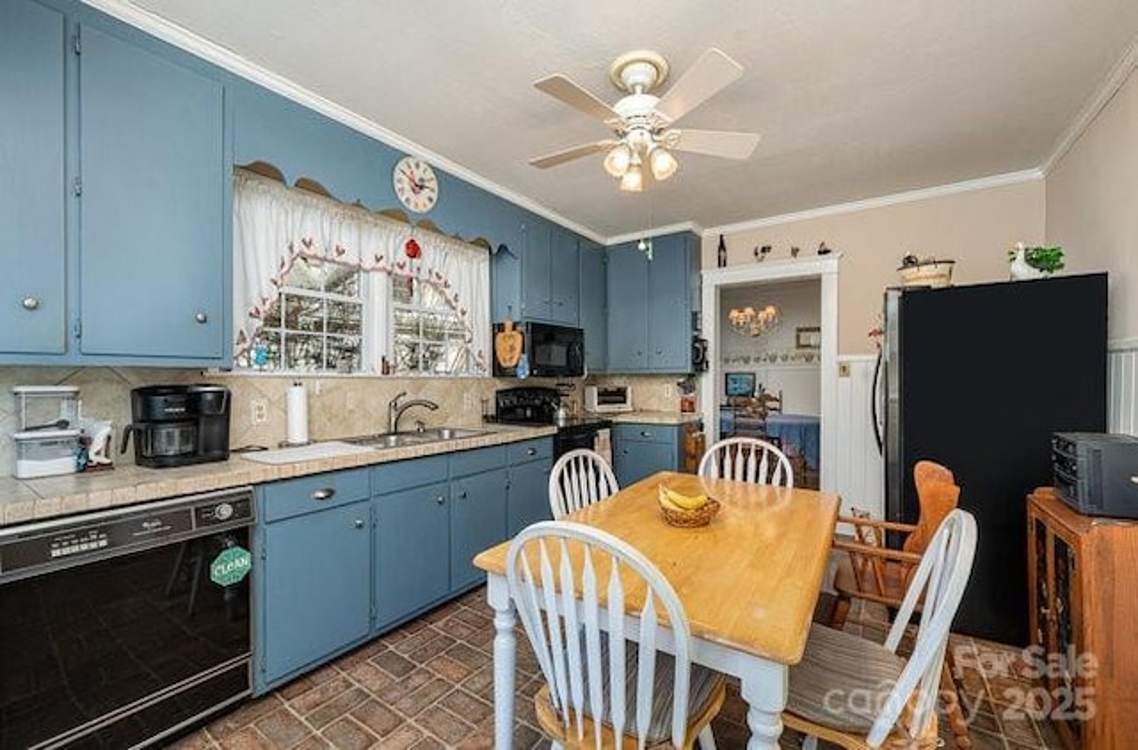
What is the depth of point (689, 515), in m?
1.62
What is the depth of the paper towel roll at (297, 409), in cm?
239.1
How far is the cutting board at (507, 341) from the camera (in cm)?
354.1
